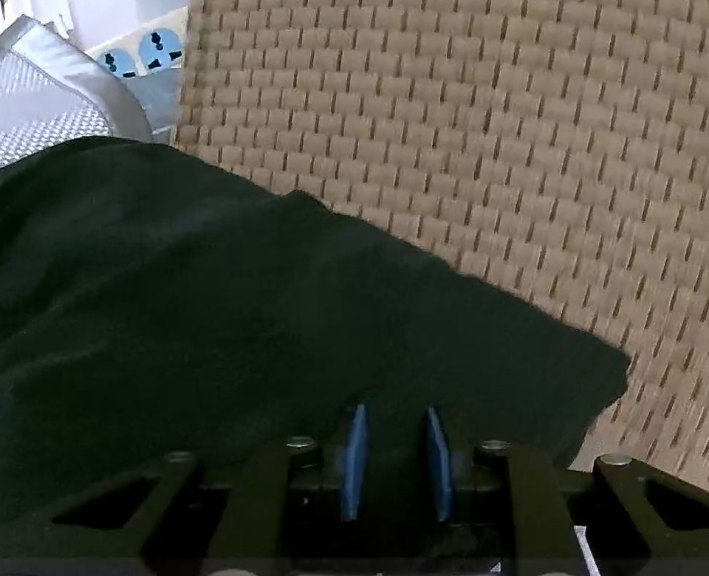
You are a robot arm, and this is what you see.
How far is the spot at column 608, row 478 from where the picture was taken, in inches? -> It's 2.9 in away.
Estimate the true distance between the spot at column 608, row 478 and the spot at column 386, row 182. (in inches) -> It comes to 7.8 in.
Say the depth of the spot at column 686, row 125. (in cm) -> It's 18.4 cm away.
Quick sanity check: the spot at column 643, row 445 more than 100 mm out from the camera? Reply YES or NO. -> YES.
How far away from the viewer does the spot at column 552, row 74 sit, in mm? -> Approximately 207 mm.
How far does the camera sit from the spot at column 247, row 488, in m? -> That's 0.075 m.
